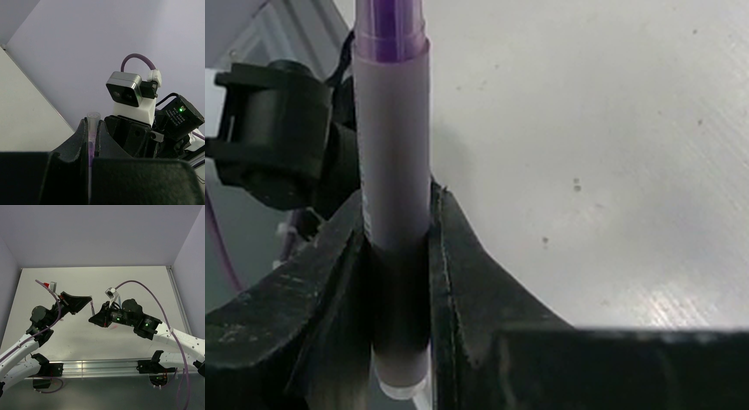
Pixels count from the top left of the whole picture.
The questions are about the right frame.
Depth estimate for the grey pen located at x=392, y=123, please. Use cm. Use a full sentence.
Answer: The grey pen located at x=392, y=123 has a depth from the camera of 10.1cm.
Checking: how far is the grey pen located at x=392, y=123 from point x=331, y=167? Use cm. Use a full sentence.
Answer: Taking depth into account, the grey pen located at x=392, y=123 and point x=331, y=167 are 37.9cm apart.
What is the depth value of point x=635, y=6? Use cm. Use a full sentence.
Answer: The camera depth at point x=635, y=6 is 45.2cm.
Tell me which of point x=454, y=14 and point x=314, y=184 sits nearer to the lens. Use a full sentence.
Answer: Of point x=314, y=184 and point x=454, y=14, the one nearer the lens is point x=314, y=184.
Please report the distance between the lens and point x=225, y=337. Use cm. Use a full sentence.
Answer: From where the picture was taken, point x=225, y=337 is about 7.3cm away.
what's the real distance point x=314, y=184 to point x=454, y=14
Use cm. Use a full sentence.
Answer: A string stretched from point x=314, y=184 to point x=454, y=14 would measure 19.8cm.
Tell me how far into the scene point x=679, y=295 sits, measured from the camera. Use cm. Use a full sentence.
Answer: The camera depth at point x=679, y=295 is 39.4cm.
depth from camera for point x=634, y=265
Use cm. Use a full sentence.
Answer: The distance from the camera to point x=634, y=265 is 41.2cm.
